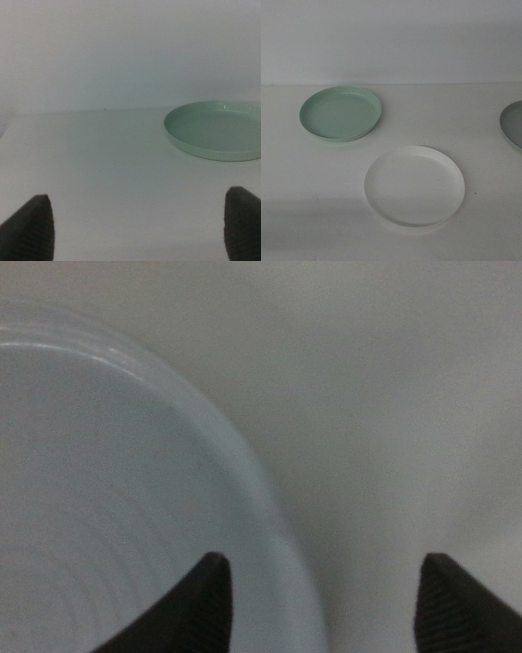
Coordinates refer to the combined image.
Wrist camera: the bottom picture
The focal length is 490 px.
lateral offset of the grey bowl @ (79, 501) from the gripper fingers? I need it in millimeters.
78 left
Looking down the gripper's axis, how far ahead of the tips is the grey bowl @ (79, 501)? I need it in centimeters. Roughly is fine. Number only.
5
